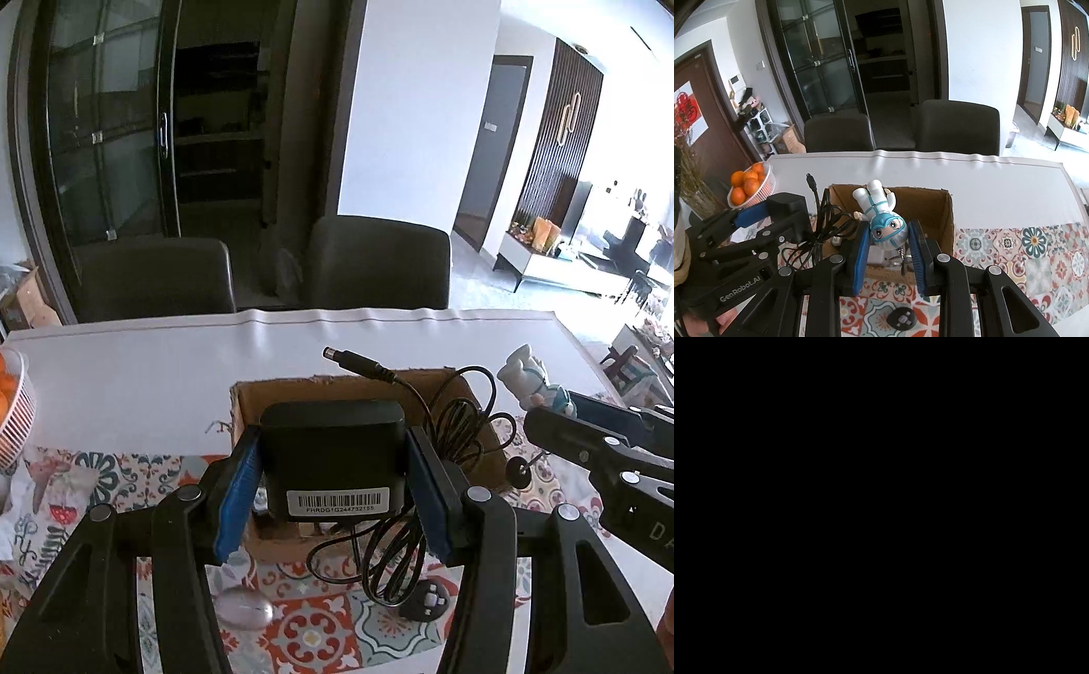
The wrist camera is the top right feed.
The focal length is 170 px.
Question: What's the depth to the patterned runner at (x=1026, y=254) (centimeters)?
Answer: approx. 26.9 centimeters

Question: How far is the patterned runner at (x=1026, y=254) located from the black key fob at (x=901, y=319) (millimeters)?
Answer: approx. 331 millimeters

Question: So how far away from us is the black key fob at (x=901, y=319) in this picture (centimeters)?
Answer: approx. 22.9 centimeters

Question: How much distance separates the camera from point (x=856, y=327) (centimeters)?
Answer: approx. 24.1 centimeters

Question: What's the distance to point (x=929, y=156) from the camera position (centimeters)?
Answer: approx. 58.5 centimeters

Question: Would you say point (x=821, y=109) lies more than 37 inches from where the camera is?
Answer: yep

